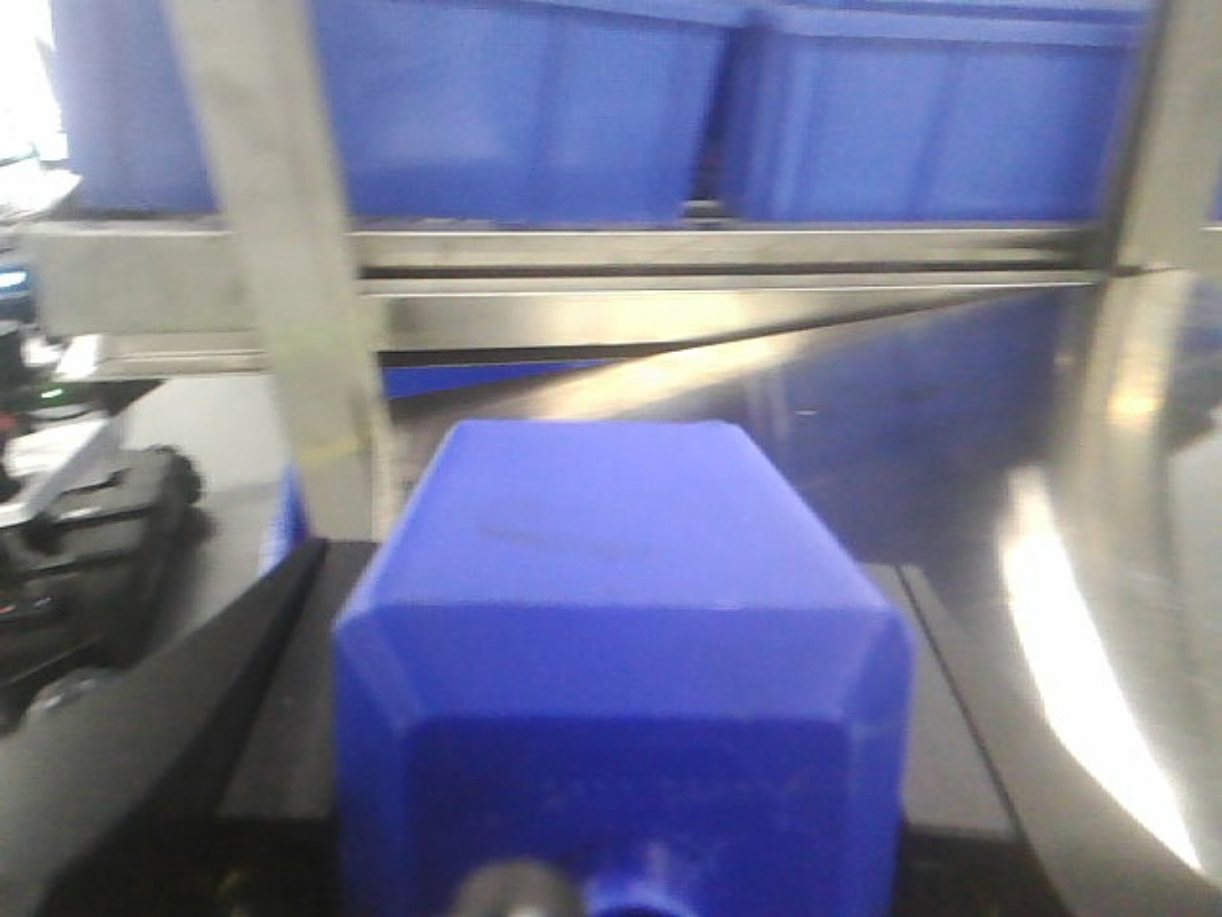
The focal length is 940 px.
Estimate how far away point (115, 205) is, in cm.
61.1
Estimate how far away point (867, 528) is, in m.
0.467
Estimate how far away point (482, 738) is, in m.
0.067
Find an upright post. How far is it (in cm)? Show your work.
Position in the image: (289, 287)
Edges: (242, 274), (350, 251)
Span in the image = √((350 − 242)² + (274 − 251)²) = 110 px
True span ≈ 6.3 cm
Depth = focal length × true span / span in the image = 940 × 6.3 / 110 = 53.8 cm
